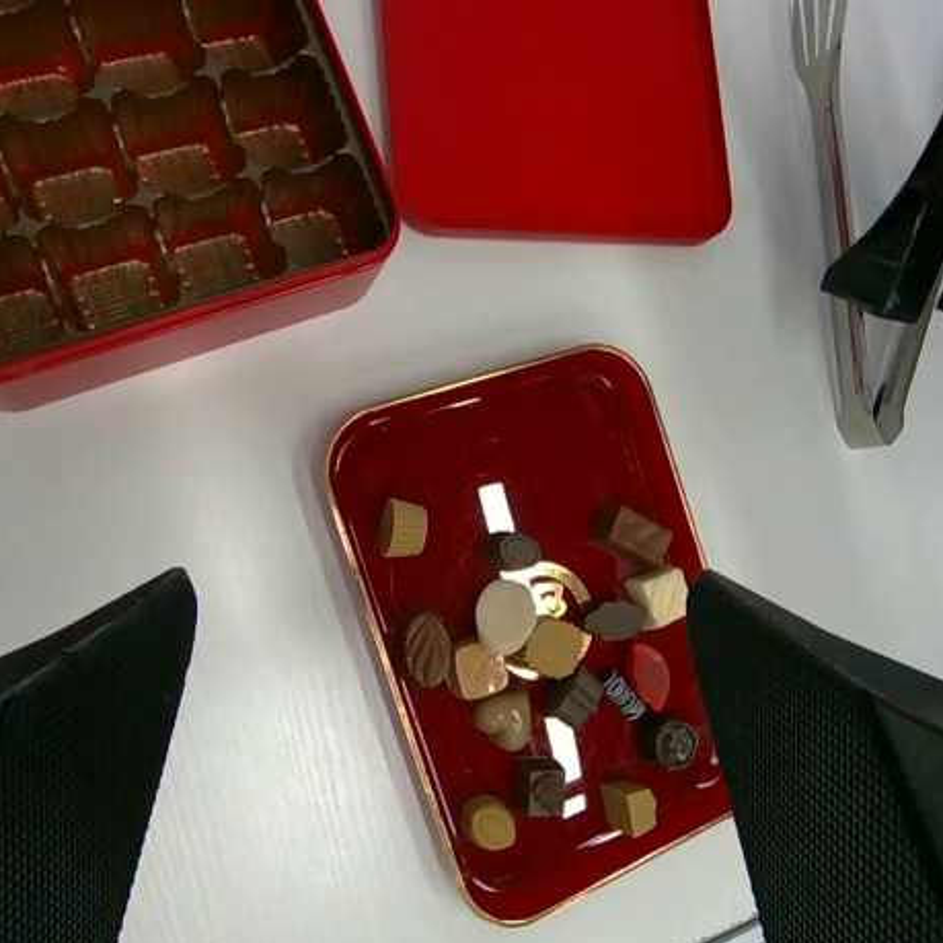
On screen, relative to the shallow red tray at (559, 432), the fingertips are lower.
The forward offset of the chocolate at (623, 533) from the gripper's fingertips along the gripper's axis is 15.1cm.
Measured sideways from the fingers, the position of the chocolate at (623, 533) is 8.3cm to the right.
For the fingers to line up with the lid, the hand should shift 6.0cm to the right.
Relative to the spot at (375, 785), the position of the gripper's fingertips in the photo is higher.
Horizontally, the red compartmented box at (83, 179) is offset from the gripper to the left.
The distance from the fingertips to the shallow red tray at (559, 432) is 25.6cm.
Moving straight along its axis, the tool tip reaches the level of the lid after 32.7cm.
